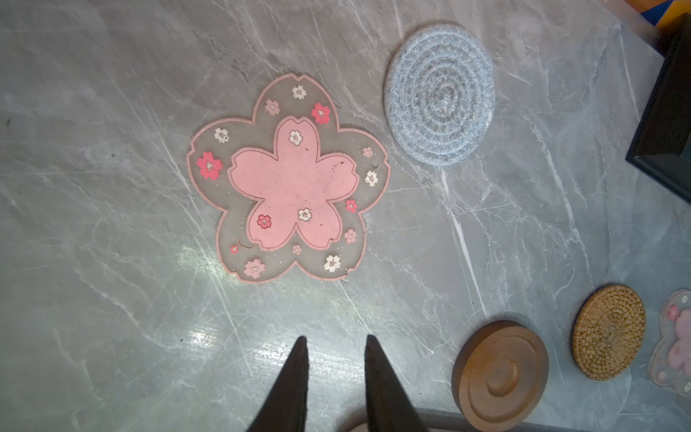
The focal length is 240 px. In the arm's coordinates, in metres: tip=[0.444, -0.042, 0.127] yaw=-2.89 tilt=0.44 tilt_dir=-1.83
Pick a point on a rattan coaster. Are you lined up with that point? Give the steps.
Rattan coaster: pixel (610, 321)
Going straight down, the gripper lands at: (308, 265)
Offset right in the image ≈ 0.348 m
Offset up in the image ≈ -0.083 m
Image right, in the arm's axes = (cos(yaw), sin(yaw)) = (cos(-2.89), sin(-2.89)) = (-0.969, -0.249)
Image up, in the arm's axes = (-sin(yaw), cos(yaw)) = (0.249, -0.969)
Move = offset right · image right + offset up · image up = 0.348 · (-0.969, -0.249) + (-0.083) · (0.249, -0.969) = (-0.358, -0.006) m
Goal = tip + move = (0.444, -0.042) + (-0.358, -0.006) = (0.086, -0.048) m
Distance to move = √((-0.358)² + (-0.006)²) = 0.358 m
Lined up (within 0.02 m)? 0.358 ≥ 0.02, so no
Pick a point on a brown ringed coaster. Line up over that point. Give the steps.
Brown ringed coaster: pixel (502, 362)
Going straight down, the gripper lands at: (308, 265)
Offset right in the image ≈ 0.199 m
Offset up in the image ≈ -0.107 m
Image right, in the arm's axes = (cos(yaw), sin(yaw)) = (cos(-2.89), sin(-2.89)) = (-0.969, -0.249)
Image up, in the arm's axes = (-sin(yaw), cos(yaw)) = (0.249, -0.969)
Move = offset right · image right + offset up · image up = 0.199 · (-0.969, -0.249) + (-0.107) · (0.249, -0.969) = (-0.219, 0.054) m
Goal = tip + move = (0.444, -0.042) + (-0.219, 0.054) = (0.225, 0.012) m
Distance to move = √((-0.219)² + 0.054²) = 0.226 m
Already lined up (within 0.02 m)? 0.226 ≥ 0.02, so no
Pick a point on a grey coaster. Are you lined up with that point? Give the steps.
Grey coaster: pixel (440, 81)
Going straight down, the gripper lands at: (308, 265)
Offset right in the image ≈ 0.110 m
Offset up in the image ≈ 0.144 m
Image right, in the arm's axes = (cos(yaw), sin(yaw)) = (cos(-2.89), sin(-2.89)) = (-0.969, -0.249)
Image up, in the arm's axes = (-sin(yaw), cos(yaw)) = (0.249, -0.969)
Move = offset right · image right + offset up · image up = 0.110 · (-0.969, -0.249) + 0.144 · (0.249, -0.969) = (-0.071, -0.167) m
Goal = tip + move = (0.444, -0.042) + (-0.071, -0.167) = (0.373, -0.209) m
Distance to move = √((-0.071)² + (-0.167)²) = 0.181 m
Lined up (within 0.02 m)? 0.181 ≥ 0.02, so no
